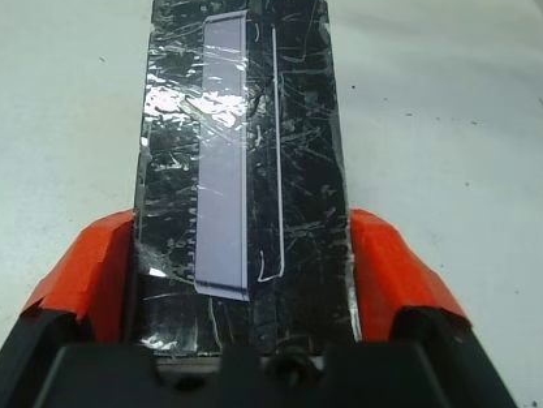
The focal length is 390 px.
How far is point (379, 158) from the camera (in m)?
0.169
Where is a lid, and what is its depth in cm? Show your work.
Location: (238, 163)
Opposite edges: (136, 170), (343, 166)
Apparent span = √((343 - 136)² + (170 - 166)²) = 207 px
Real span ≈ 6.2 cm
Depth = focal length × real span / apparent span = 390 × 6.2 / 207 = 11.7 cm
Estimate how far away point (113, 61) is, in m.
0.177
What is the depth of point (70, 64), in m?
0.172
